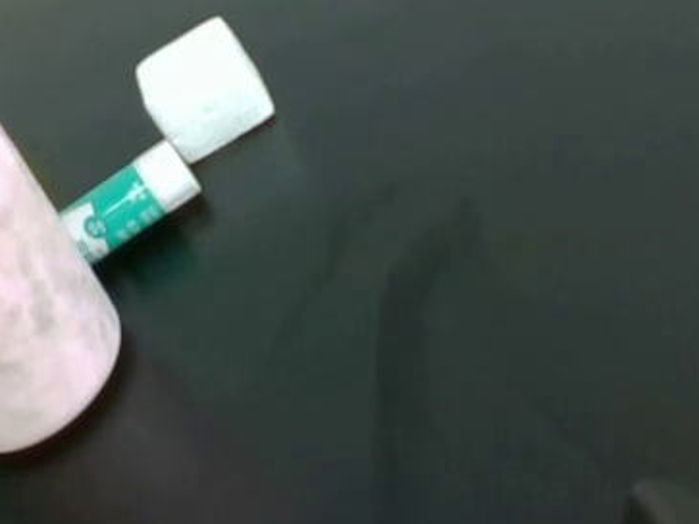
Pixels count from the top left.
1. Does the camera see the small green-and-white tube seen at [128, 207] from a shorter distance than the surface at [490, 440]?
no
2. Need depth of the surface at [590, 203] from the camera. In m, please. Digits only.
0.264
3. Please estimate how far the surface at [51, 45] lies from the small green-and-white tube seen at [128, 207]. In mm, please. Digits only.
152
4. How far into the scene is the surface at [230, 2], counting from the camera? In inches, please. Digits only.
15.6
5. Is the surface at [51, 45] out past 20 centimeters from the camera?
yes
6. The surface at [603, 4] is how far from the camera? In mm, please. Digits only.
308
